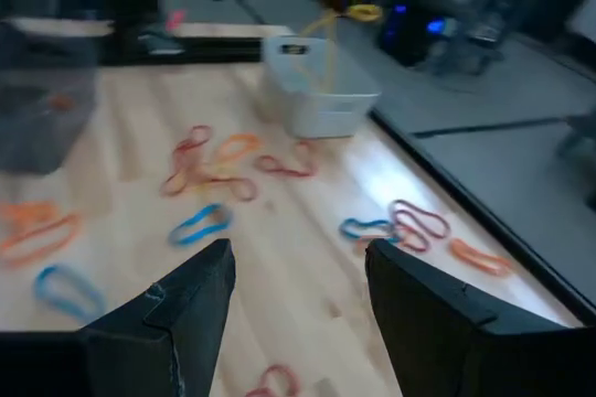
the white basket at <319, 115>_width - 19.1 cm
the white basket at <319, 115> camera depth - 53.0 cm
